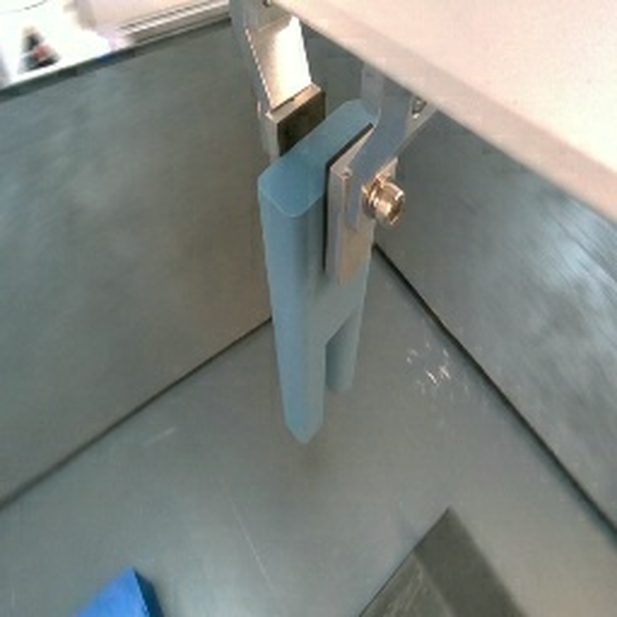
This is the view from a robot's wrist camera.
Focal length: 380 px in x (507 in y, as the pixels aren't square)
(1) Estimate how far from the lens the spot at x=461, y=136 is.
A: 28 cm B: 40 cm
Solution: B: 40 cm
(2) delta depth the spot at x=350, y=203 vs the spot at x=430, y=63 in cm?
Solution: 6 cm
(3) Find the distance between the spot at x=476, y=362 and the camera.
A: 22 cm B: 12 cm C: 38 cm
Solution: C: 38 cm
